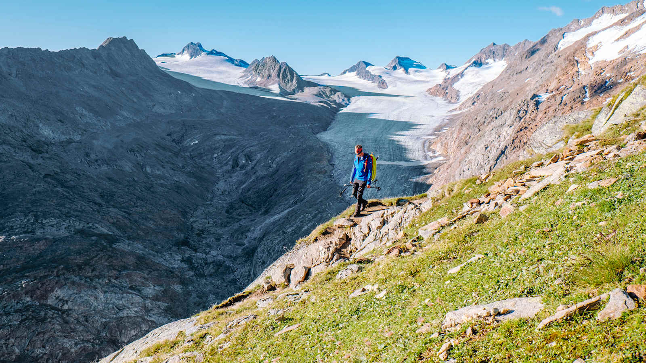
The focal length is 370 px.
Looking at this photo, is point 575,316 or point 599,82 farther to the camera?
point 599,82

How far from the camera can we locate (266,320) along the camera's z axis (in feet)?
38.2

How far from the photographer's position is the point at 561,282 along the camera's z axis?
6.18 metres

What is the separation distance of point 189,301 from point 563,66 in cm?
8079

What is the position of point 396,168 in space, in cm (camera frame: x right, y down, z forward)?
(1369, -245, 6962)

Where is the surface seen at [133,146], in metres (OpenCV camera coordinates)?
(-37.23, -6.94, 73.19)

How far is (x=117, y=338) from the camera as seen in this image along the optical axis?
31.5 m

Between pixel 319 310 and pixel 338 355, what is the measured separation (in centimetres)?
291

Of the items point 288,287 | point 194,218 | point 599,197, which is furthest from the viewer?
point 194,218

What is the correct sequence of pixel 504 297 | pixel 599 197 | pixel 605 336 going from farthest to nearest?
pixel 599 197
pixel 504 297
pixel 605 336

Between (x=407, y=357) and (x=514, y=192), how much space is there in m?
8.69

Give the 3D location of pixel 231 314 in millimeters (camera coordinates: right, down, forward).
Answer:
(-3487, 5111, 14273)

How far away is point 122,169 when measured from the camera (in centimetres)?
6475

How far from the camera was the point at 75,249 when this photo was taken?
38625 mm

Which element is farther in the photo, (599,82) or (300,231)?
(599,82)

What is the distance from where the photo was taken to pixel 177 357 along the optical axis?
11430 millimetres

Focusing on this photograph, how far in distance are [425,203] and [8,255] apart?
40.3 metres

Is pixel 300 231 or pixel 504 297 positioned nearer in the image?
pixel 504 297

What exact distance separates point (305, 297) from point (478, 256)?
5.80 metres

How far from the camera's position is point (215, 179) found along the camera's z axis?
252 feet

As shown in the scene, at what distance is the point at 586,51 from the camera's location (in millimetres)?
76812

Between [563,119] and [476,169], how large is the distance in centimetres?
2620

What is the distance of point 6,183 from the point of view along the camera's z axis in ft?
156
